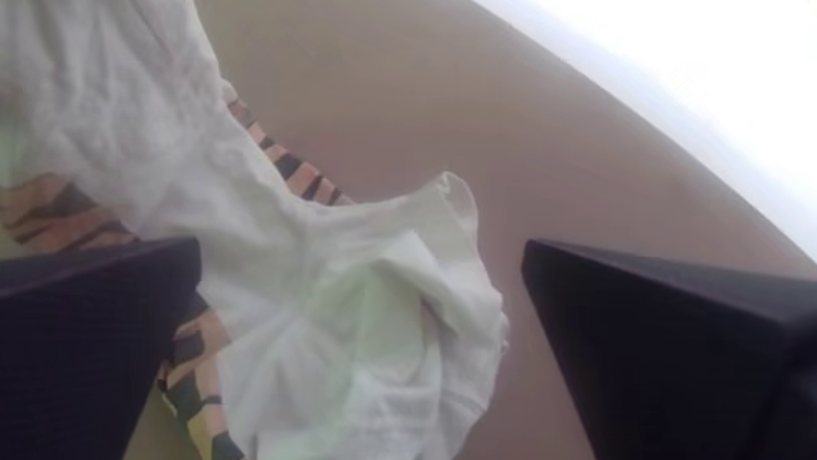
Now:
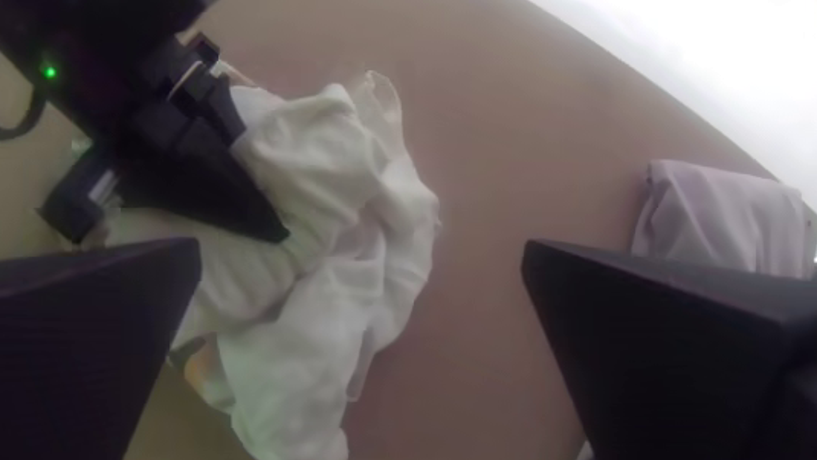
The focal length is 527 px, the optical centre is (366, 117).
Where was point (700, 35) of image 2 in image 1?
[778, 128]
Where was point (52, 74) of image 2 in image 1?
moved
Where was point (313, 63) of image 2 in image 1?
[384, 157]
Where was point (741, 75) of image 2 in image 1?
[815, 170]
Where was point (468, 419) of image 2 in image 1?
out of view
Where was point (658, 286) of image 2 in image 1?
on the gripper
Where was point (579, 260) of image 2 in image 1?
on the gripper
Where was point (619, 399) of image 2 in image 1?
on the gripper
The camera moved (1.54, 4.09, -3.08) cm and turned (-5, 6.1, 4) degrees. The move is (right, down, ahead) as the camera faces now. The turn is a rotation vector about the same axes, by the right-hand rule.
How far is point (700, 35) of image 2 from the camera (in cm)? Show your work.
Match in image 1: (778, 128)
Lens distortion: too large to triangulate
Depth by eye ≈ 59.2 cm
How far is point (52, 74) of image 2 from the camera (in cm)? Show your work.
Match in image 1: it moved, so can't triangulate
Depth by eye ≈ 20.1 cm
